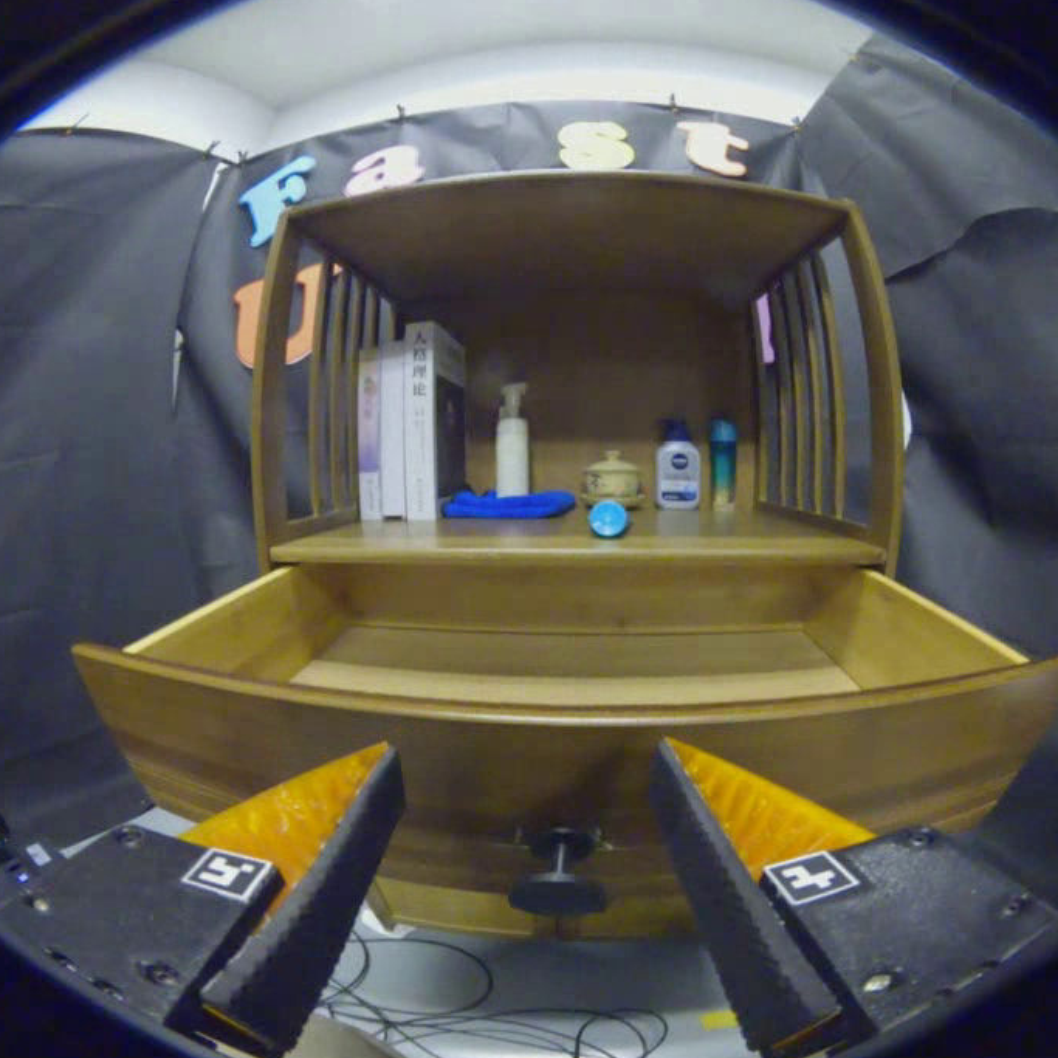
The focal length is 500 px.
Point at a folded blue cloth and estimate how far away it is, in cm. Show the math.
Position in the image: (507, 504)
Edge pixels: (442, 504), (573, 504)
Size in pixels = 573 - 442 = 131 px
Physical size: about 15.6 cm
Distance = focal length * physical size / size in pixels = 500 * 15.6 / 131 = 59.5 cm
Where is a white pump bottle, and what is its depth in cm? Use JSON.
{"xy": [511, 440], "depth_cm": 64.6}
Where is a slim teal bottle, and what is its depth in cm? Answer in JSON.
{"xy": [722, 462], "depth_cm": 65.1}
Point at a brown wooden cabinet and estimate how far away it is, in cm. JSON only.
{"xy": [564, 549], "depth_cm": 37.4}
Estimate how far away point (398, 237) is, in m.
0.419
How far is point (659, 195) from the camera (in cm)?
33.5
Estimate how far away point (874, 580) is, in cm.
32.3
